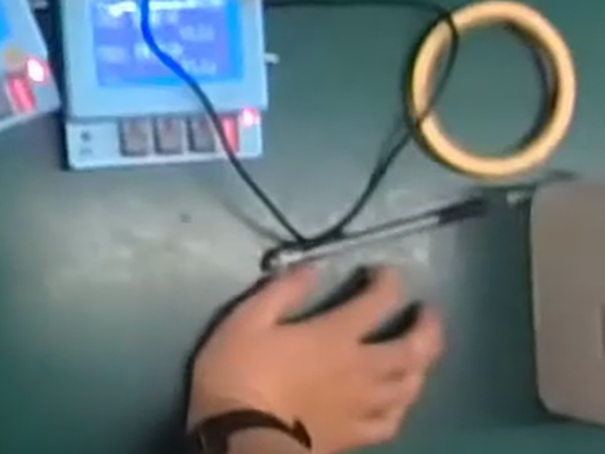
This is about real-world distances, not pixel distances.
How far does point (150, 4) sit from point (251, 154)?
0.092 metres

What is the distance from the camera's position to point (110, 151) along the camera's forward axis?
567 millimetres

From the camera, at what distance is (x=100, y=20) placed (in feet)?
1.818

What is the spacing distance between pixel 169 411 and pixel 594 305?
229mm

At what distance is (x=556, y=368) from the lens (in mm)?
650

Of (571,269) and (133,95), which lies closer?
(133,95)

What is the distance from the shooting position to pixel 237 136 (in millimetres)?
588

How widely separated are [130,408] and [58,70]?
18.6 centimetres

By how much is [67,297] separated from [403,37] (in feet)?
0.784

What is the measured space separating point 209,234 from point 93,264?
0.066m

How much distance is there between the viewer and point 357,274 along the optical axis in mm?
642

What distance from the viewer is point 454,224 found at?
0.655 meters

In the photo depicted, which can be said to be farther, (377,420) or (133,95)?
(377,420)

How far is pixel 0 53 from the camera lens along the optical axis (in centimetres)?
53.6

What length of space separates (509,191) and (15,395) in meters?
0.301

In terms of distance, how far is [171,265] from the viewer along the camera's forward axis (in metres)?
0.607

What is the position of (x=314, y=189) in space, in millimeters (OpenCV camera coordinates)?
(5, -20, 632)

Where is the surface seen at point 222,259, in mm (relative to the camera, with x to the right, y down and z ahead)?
(-44, 18, 616)

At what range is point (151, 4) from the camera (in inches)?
22.16

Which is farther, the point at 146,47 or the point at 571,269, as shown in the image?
the point at 571,269

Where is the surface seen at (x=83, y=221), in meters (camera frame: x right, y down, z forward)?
(-0.120, -0.004, 0.605)
